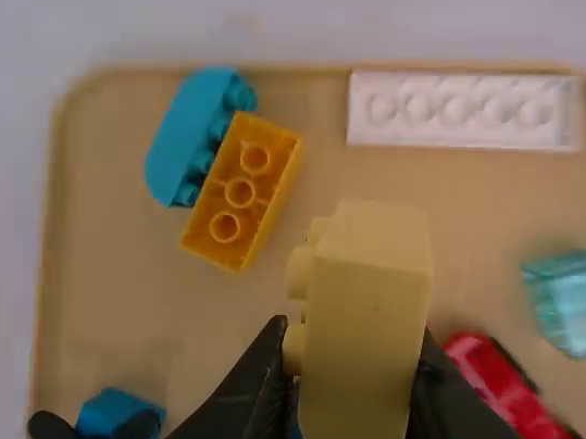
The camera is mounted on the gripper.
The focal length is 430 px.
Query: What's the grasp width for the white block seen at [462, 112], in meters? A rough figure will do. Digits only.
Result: 0.03
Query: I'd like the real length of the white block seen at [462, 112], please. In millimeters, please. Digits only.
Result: 93
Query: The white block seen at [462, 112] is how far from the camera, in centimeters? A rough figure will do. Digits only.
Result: 18
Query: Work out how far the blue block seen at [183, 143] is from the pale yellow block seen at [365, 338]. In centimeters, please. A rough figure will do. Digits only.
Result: 13
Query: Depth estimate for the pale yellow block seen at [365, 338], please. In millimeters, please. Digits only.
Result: 74
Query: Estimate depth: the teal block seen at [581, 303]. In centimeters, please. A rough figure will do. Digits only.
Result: 15
